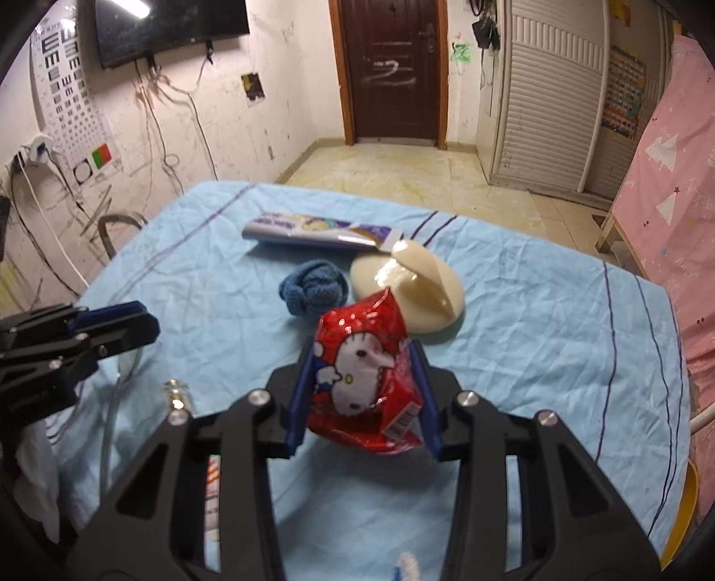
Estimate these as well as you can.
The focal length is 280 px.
how far between the cream round hook disc at (415, 291) and the point at (376, 433)
(A) 8.2 cm
(B) 13.7 cm
(C) 4.9 cm
(A)
Between the toothpaste tube at (322, 233) and the point at (305, 116), how much farther out is the latter?
(A) 92.8 cm
(B) 188.3 cm
(C) 45.7 cm
(B)
Depth reading at the blue knit ball at (315, 288)?
(A) 14.5 cm
(B) 26.0 cm
(A)
Depth comparison between the red packet at (362, 375) and the cream round hook disc at (415, 291): which is farther?
(A) the cream round hook disc
(B) the red packet
(A)
